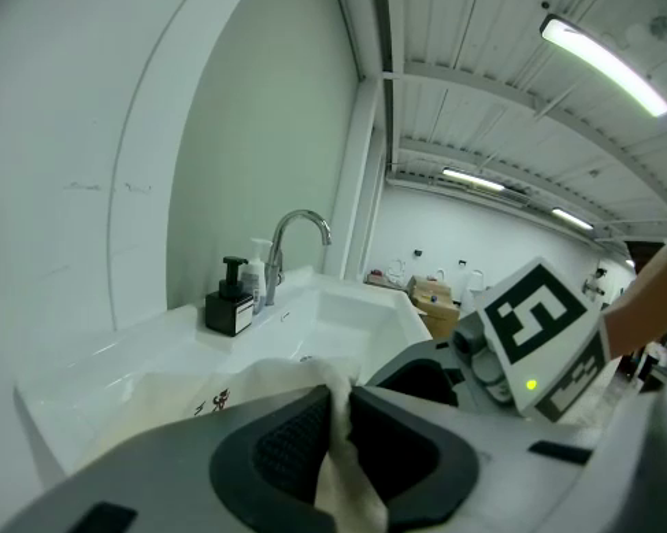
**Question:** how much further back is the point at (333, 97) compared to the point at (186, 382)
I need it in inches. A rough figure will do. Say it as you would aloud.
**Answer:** Thirty-nine inches.

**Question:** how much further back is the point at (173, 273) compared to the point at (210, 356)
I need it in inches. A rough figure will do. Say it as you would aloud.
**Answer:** Four inches.

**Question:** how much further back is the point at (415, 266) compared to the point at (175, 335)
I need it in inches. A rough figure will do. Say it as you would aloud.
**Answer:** One hundred seventy-four inches.

